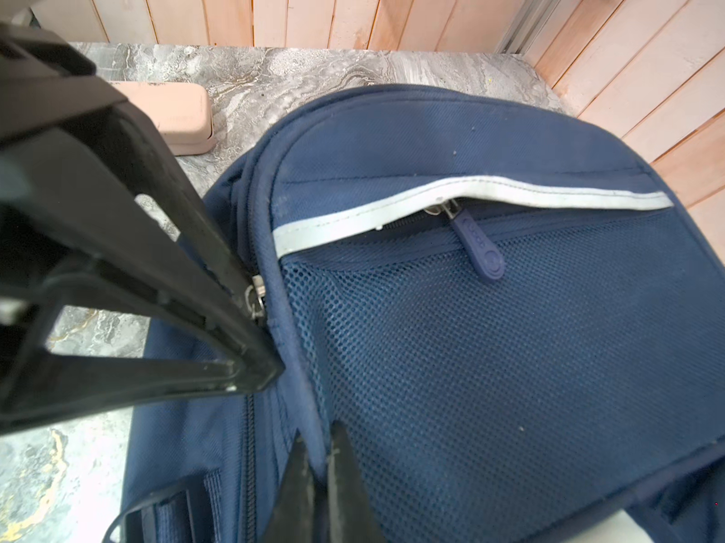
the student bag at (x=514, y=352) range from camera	128mm
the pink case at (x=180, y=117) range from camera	260mm
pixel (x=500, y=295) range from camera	136mm
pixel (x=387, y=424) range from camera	99mm
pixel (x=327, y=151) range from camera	117mm
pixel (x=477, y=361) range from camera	120mm
